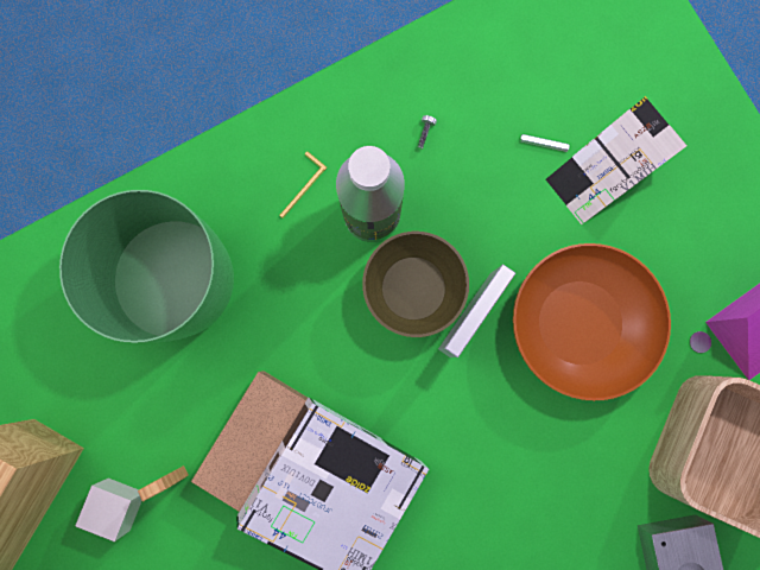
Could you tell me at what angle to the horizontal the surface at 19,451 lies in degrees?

90

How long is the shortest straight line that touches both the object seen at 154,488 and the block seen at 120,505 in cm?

2.1

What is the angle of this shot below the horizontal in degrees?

84

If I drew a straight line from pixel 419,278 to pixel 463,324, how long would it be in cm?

8.5

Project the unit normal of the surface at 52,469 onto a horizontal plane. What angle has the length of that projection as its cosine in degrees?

0

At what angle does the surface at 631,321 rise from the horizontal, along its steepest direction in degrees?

29

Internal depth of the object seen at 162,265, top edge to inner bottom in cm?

10.0

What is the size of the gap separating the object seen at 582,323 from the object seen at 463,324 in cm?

1.3

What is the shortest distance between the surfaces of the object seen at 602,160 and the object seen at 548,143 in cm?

0.8

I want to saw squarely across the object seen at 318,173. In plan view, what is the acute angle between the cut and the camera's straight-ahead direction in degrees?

50

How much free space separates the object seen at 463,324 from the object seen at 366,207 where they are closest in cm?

9.8

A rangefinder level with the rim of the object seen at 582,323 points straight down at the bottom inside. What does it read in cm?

3.6

